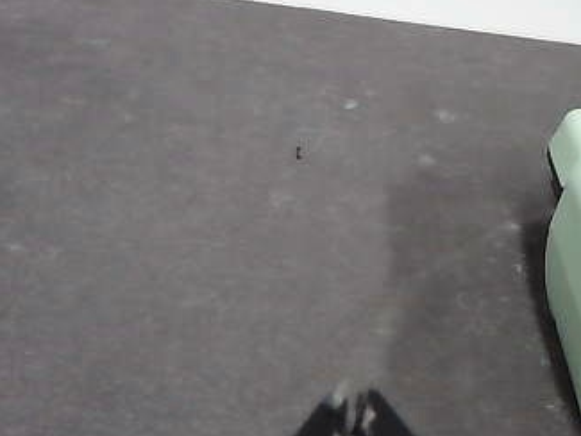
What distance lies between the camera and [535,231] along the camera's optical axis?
0.415m

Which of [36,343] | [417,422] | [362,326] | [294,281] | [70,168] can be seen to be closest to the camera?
[417,422]

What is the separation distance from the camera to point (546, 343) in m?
0.336

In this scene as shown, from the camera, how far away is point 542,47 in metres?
0.679

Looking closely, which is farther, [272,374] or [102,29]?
[102,29]

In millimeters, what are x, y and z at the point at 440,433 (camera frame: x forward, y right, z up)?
(289, 54, -78)

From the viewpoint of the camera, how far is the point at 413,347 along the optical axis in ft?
1.076

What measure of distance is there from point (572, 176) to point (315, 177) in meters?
0.157

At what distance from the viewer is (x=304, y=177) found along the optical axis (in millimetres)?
443

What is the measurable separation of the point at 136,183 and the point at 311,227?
9.3 cm

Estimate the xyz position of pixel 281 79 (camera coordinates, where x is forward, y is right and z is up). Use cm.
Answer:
(55.9, -0.6, 9.5)

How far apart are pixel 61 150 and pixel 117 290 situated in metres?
0.128

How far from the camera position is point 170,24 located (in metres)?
0.635

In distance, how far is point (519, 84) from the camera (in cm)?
59.7

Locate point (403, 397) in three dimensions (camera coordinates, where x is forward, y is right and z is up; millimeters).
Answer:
(303, 42, -68)

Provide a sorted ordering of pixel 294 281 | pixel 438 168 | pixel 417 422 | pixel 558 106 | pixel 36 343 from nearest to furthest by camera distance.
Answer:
pixel 417 422
pixel 36 343
pixel 294 281
pixel 438 168
pixel 558 106

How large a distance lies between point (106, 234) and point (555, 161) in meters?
0.205

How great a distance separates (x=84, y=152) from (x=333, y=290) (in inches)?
6.61

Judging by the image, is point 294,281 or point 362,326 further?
point 294,281

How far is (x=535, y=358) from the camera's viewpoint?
0.328m

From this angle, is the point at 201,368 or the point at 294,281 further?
the point at 294,281

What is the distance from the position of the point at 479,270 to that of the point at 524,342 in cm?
5.2

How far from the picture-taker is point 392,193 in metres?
0.436
